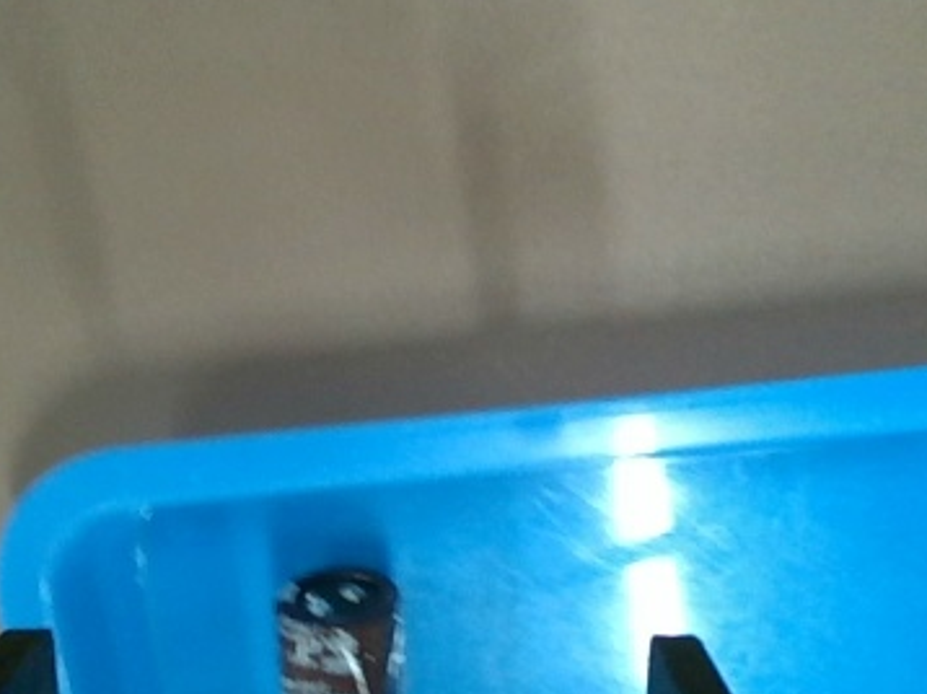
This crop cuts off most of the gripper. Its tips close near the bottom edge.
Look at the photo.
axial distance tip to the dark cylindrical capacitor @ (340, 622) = 63 mm
